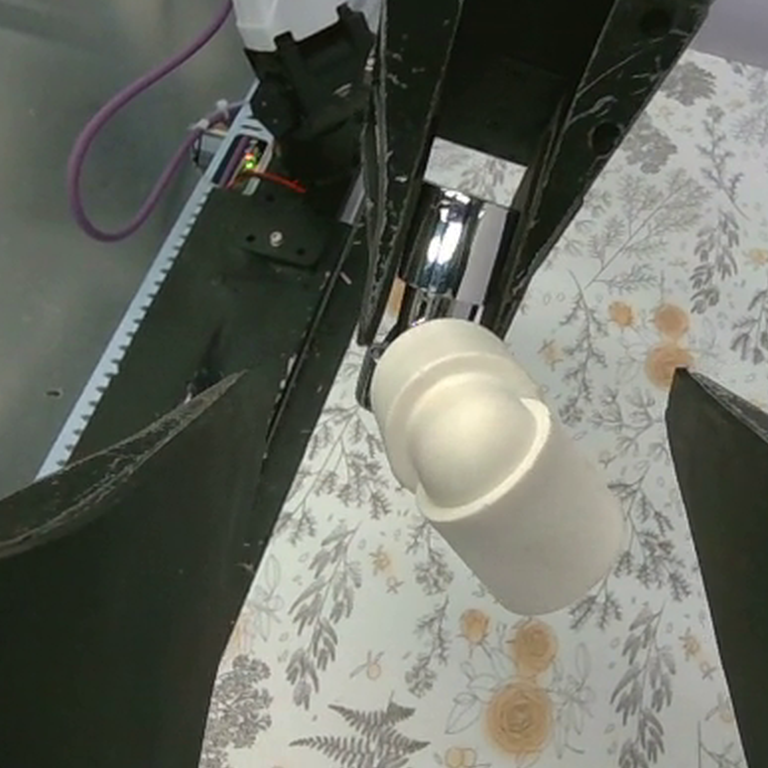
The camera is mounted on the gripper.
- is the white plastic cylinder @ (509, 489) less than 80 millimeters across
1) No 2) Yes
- 2
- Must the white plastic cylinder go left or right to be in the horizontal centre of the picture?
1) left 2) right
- 1
